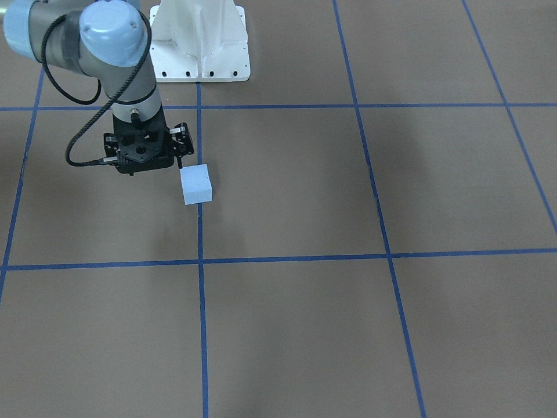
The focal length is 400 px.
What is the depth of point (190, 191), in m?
0.850
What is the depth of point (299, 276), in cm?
83.3
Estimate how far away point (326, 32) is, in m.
1.127
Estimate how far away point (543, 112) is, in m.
1.050
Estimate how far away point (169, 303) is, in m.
0.796
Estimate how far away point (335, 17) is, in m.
1.150
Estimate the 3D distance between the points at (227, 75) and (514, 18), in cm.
89.2
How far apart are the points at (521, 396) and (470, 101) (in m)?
0.704
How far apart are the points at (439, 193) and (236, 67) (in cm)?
58.2
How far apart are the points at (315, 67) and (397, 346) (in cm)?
71.0
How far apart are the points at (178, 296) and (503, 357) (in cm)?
64.3
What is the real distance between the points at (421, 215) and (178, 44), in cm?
72.8
